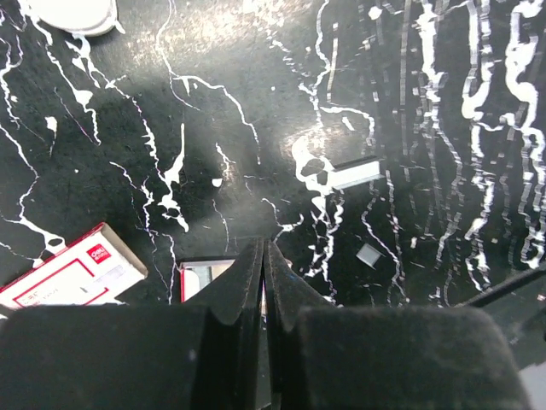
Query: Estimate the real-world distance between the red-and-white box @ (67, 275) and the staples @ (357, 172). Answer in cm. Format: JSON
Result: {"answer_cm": 18.7}
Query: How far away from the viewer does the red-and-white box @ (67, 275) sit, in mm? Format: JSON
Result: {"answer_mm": 184}
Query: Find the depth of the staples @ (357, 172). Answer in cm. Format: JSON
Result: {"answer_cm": 22.7}
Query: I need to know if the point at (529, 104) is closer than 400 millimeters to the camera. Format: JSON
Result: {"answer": true}
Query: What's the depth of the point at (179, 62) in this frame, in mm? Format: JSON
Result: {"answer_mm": 175}
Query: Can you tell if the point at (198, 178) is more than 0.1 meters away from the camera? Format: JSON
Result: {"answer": true}
